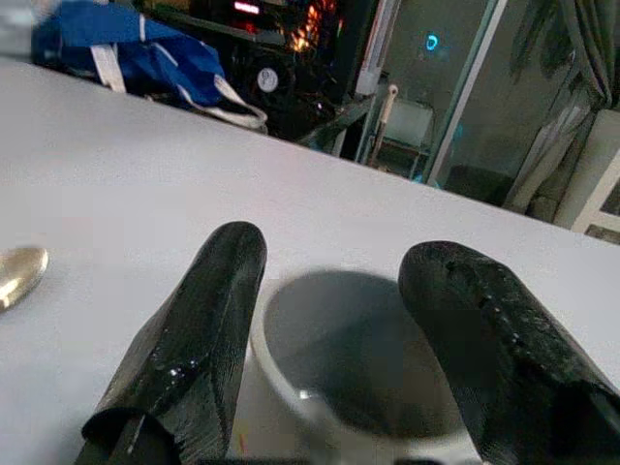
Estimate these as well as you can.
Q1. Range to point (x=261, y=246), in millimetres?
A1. 99 millimetres.

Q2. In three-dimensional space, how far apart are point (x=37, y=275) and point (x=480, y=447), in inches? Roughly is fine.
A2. 10 inches.

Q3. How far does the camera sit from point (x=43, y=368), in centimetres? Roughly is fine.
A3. 18 centimetres.

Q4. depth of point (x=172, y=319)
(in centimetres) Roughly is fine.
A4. 6 centimetres.

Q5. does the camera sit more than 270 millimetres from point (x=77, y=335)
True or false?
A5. False.

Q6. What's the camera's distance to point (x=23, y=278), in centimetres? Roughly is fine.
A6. 22 centimetres.

